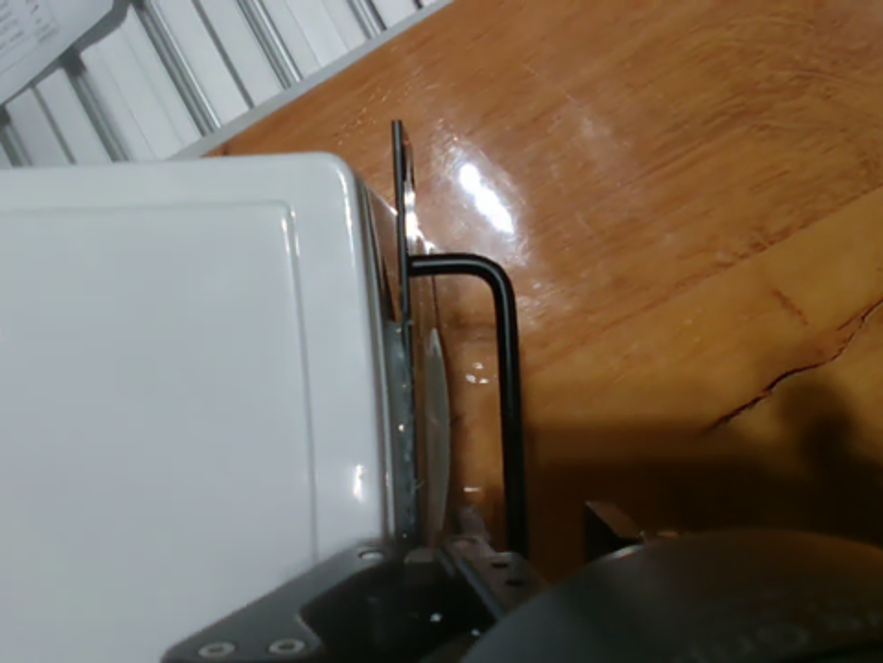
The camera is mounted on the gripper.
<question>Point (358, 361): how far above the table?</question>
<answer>20.2 cm.</answer>
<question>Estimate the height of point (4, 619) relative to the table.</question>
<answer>20.3 cm.</answer>
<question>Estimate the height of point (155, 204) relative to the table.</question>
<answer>20.2 cm.</answer>
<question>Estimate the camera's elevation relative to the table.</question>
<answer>38.4 cm.</answer>
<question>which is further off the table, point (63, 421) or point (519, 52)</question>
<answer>Point (63, 421).</answer>
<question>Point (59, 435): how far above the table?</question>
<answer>20.3 cm.</answer>
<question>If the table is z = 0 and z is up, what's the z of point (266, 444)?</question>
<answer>20.2 cm.</answer>
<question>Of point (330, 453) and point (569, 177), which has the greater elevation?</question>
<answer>Point (330, 453).</answer>
